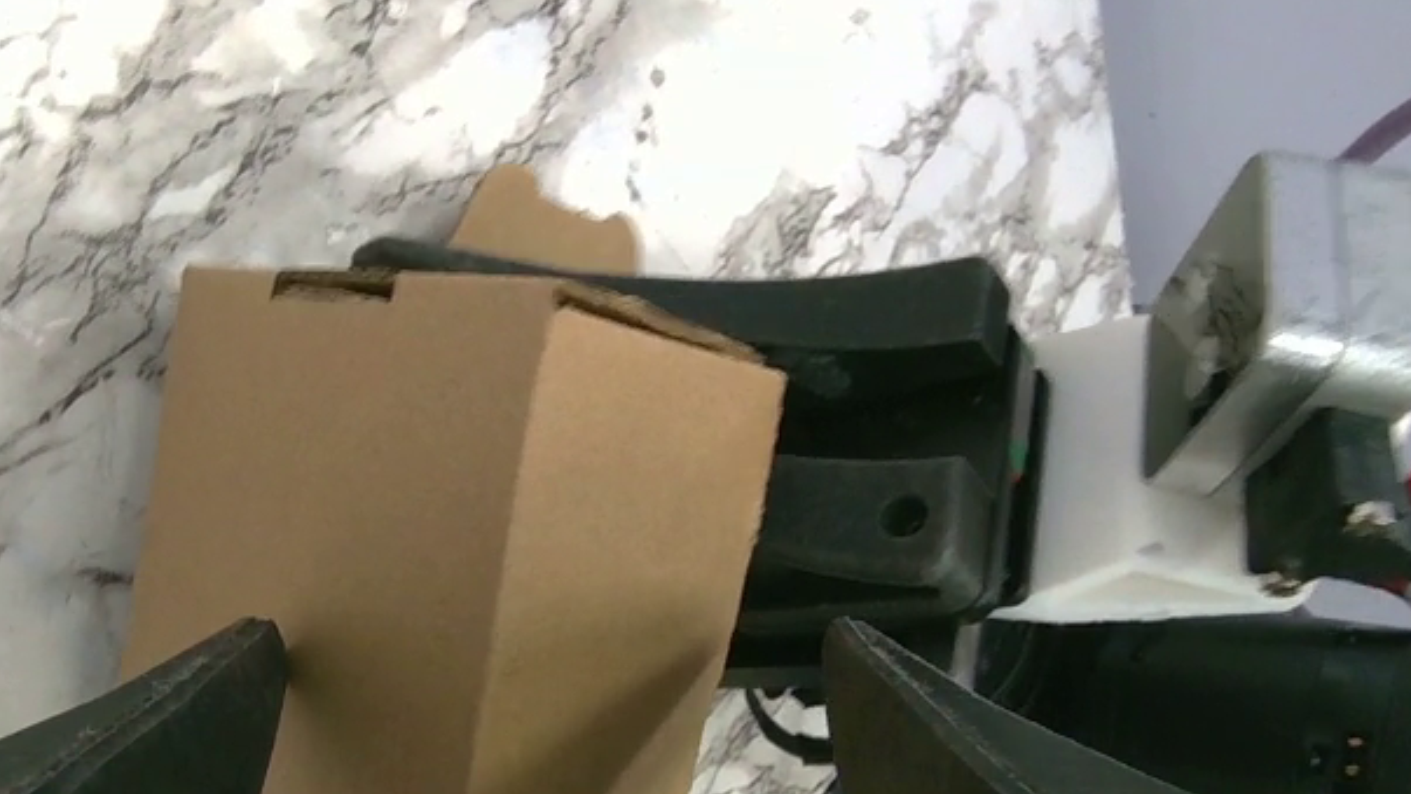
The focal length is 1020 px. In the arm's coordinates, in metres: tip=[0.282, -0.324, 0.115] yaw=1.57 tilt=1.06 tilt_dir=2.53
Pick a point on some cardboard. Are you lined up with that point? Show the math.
Cardboard: at (462, 455)
Spot straight below the gripper: (228, 576)
Error right in the image ≈ -0.022 m (measured in the arm's xy plane; from this camera angle, the point appears right of the landing spot)
Error up in the image ≈ 0.028 m
Image right, in the arm's axes = (cos(yaw), sin(yaw)) = (cos(1.57), sin(1.57)) = (0.001, 1.000)
Image up, in the arm's axes = (-sin(yaw), cos(yaw)) = (-1.000, 0.001)
Move = error right × image right + error up × image up = -0.022 × (0.001, 1.000) + 0.028 × (-1.000, 0.001) = (-0.028, -0.022) m
New position = tip + move = (0.282, -0.324) + (-0.028, -0.022) = (0.254, -0.346) m
Length of the move = √((-0.028)² + (-0.022)²) = 0.036 m
Lined up (within 0.02 m)? 0.036 ≥ 0.02, so no
